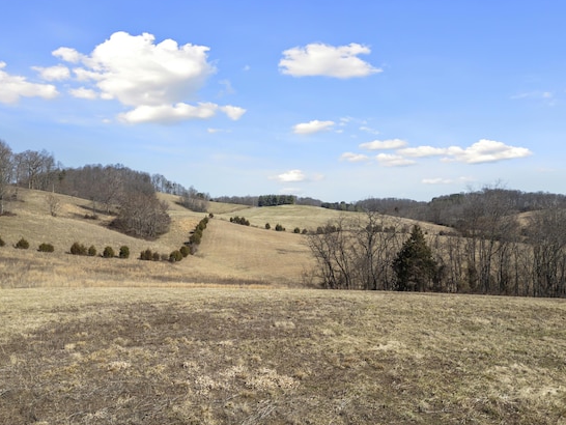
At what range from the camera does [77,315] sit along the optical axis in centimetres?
1081

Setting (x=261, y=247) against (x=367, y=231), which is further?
(x=261, y=247)

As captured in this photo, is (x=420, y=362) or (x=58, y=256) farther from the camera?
(x=58, y=256)

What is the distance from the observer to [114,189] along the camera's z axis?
7716 centimetres

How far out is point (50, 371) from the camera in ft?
21.4

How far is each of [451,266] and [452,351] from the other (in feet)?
106

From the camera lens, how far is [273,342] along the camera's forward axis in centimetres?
854

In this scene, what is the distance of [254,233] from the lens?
239 feet

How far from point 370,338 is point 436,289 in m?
30.0

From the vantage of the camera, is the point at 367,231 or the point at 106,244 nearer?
the point at 367,231

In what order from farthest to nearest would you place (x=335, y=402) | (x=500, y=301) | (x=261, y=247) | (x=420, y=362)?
(x=261, y=247) > (x=500, y=301) > (x=420, y=362) > (x=335, y=402)

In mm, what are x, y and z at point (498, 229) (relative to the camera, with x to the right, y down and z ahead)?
(19860, 1617, 36610)

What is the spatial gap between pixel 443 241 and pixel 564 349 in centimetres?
3603

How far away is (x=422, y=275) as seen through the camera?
33.8 m

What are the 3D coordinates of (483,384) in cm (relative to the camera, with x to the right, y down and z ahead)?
(325, 279, 638)

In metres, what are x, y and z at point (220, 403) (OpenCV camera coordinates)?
(-0.91, 2.77, 5.53)

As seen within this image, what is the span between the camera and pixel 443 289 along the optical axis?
36369 millimetres

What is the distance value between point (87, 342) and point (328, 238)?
31.1 meters

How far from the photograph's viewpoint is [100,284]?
72.0ft

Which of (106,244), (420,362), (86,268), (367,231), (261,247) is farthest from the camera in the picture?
(261,247)

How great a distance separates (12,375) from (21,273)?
837 inches

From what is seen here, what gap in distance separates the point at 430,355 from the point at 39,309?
11.0 m

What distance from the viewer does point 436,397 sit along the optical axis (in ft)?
19.3
